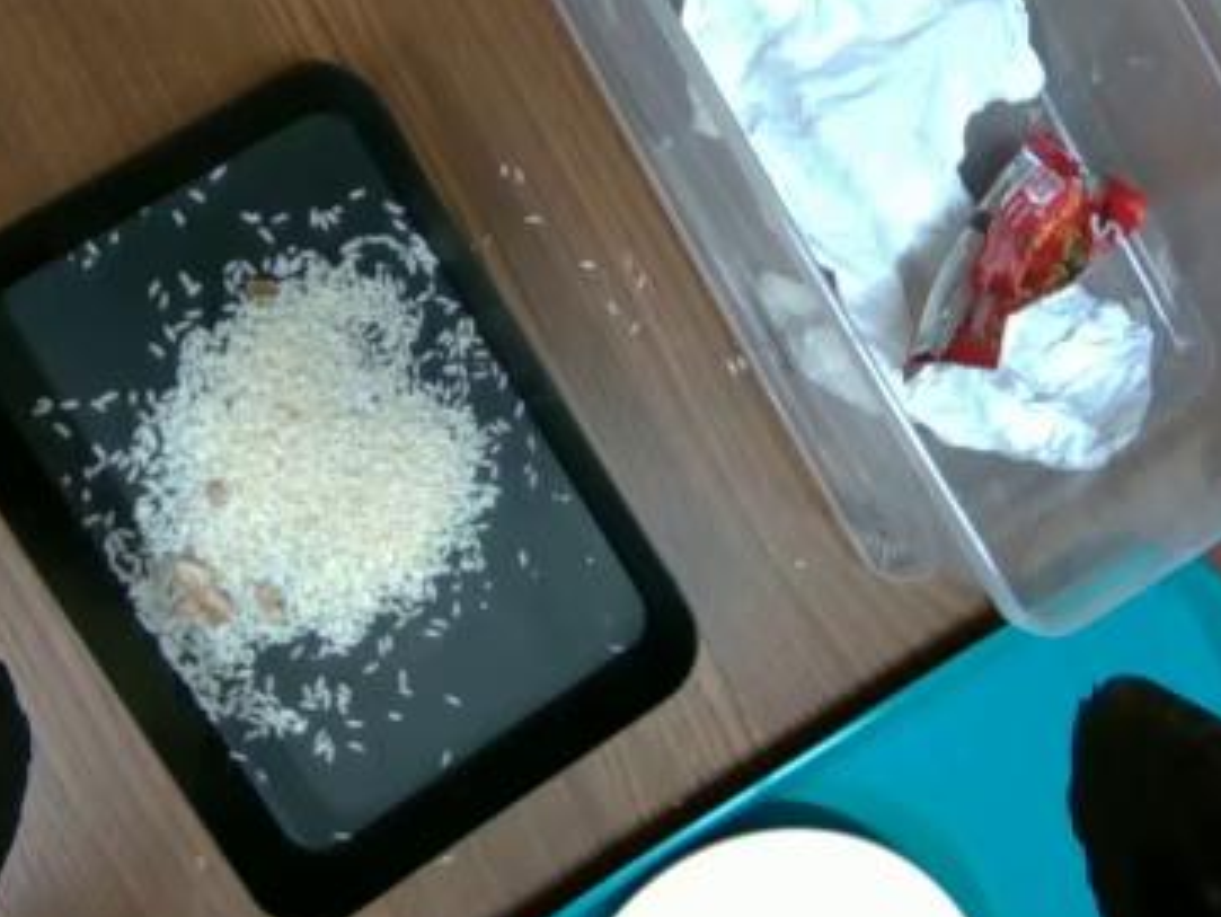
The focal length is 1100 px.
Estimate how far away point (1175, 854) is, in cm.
8.1
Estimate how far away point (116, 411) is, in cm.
41.2
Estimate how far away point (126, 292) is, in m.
0.414
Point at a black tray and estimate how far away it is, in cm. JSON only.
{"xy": [28, 323], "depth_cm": 40.8}
